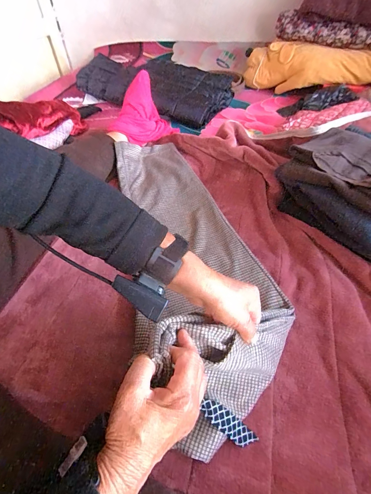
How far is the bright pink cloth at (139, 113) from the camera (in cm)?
85.2
